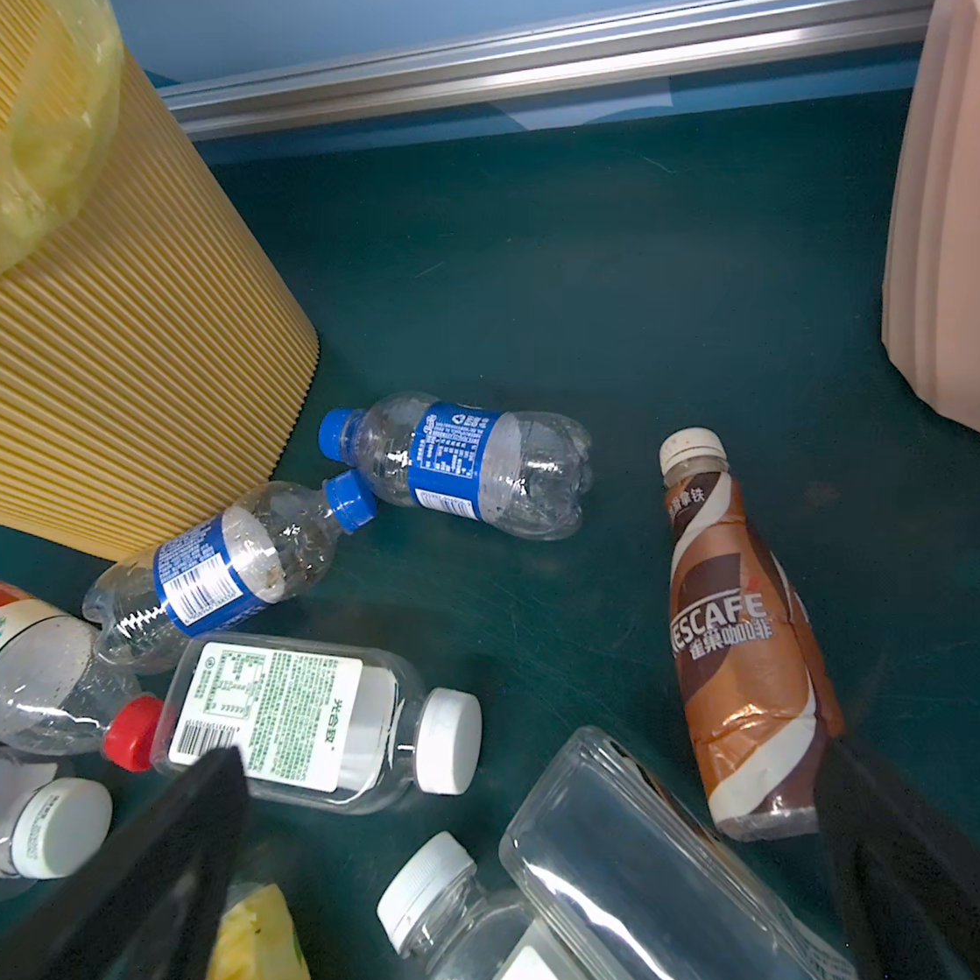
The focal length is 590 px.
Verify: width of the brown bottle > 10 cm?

no

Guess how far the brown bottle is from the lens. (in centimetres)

21.7 cm

